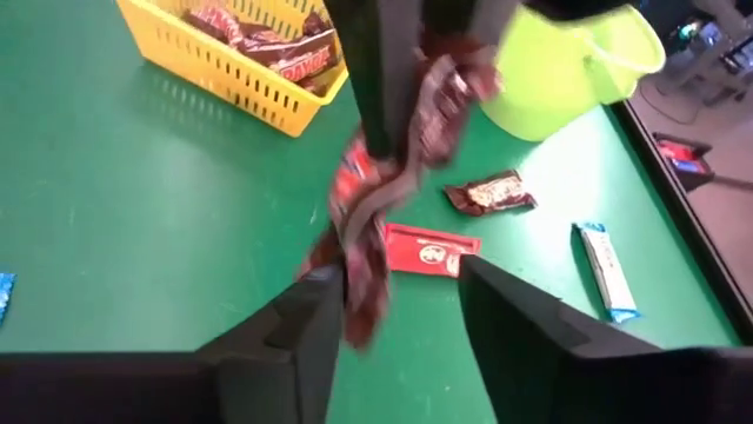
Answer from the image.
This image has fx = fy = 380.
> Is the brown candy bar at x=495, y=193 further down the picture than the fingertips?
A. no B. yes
A. no
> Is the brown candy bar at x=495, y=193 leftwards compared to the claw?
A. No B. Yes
A. No
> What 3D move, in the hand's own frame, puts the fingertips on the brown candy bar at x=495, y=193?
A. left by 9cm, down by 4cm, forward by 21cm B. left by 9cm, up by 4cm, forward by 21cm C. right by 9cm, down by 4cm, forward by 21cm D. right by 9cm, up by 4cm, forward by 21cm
C. right by 9cm, down by 4cm, forward by 21cm
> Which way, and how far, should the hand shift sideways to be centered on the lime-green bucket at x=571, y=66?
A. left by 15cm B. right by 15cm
B. right by 15cm
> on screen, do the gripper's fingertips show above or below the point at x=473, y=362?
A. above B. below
A. above
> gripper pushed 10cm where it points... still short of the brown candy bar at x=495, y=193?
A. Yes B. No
A. Yes
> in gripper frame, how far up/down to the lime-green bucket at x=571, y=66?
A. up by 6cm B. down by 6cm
A. up by 6cm
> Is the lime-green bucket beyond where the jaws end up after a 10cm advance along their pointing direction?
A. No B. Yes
B. Yes
